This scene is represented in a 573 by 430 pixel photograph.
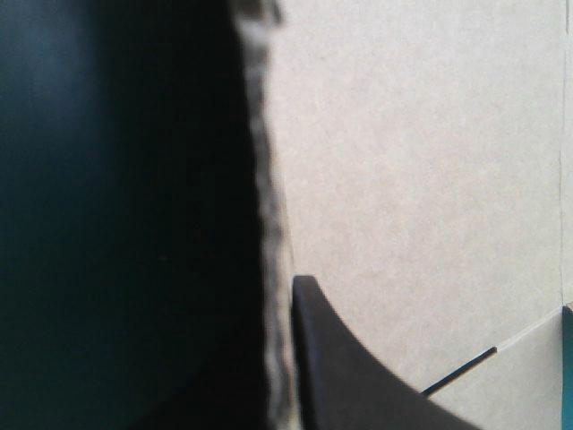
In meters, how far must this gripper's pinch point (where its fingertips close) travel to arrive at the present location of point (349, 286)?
0.068

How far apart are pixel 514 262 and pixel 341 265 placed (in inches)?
4.08

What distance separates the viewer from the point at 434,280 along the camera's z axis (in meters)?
0.203

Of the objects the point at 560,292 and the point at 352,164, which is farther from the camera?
the point at 560,292

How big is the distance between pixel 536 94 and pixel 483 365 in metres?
0.137

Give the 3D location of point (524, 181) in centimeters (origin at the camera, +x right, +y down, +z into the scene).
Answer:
(11.8, -0.6, 21.8)

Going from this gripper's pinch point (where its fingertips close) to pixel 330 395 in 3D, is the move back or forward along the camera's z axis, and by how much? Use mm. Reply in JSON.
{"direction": "back", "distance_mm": 54}

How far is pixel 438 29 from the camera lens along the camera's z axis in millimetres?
181

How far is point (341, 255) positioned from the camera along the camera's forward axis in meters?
0.178

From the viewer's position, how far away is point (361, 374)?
0.072m

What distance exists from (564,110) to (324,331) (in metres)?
0.202

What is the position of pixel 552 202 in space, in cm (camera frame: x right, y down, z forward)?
(13.9, 0.5, 23.1)

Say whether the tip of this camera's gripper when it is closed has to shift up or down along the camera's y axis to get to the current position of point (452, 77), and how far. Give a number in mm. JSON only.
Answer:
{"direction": "up", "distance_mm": 80}

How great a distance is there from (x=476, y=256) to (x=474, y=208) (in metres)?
0.024

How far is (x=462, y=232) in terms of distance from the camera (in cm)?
20.6

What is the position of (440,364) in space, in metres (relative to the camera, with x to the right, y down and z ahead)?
(0.075, 0.082, 0.214)

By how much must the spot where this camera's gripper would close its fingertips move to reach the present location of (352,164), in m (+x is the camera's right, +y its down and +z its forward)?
(0.026, -0.043, 0.054)

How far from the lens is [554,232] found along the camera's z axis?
9.25 inches

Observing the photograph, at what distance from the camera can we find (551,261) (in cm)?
23.8

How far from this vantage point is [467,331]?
0.218 meters

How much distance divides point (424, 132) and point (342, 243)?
0.193 feet

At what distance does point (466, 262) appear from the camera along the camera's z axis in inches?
8.27
